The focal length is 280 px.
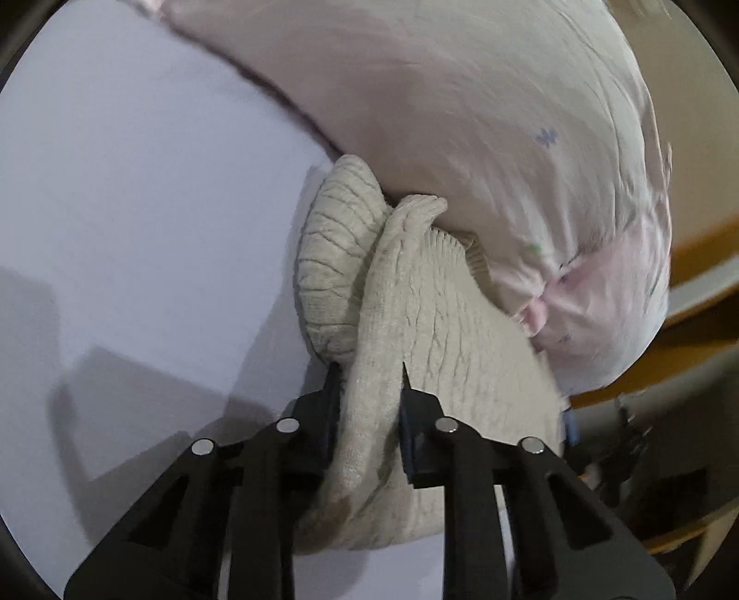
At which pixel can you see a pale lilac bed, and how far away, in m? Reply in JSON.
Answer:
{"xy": [138, 195], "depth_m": 0.076}

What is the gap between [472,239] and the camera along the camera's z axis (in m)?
0.23

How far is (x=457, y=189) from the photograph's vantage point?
0.19 m

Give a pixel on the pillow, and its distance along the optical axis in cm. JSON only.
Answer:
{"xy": [485, 115], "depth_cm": 14.3}

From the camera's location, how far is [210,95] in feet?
0.37

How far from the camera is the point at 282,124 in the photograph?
148 millimetres

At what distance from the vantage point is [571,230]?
0.23m

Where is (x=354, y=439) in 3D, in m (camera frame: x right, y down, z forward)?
(-0.003, 0.042, 0.081)

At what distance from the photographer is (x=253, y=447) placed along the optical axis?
2.55 inches

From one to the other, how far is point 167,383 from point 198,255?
47 millimetres

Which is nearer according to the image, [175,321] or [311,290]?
[175,321]

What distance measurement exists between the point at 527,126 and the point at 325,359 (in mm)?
193

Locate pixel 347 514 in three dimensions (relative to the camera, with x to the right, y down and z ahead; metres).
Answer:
(-0.005, 0.065, 0.069)

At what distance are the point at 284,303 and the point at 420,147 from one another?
0.432 feet

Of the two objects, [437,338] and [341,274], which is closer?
[341,274]

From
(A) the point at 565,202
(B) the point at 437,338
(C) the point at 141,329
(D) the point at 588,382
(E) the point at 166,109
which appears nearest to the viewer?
(C) the point at 141,329

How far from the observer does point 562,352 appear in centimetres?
39.4

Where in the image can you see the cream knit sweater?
[429,351]

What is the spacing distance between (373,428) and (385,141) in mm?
164

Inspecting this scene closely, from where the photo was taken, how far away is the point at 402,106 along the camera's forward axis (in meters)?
0.14
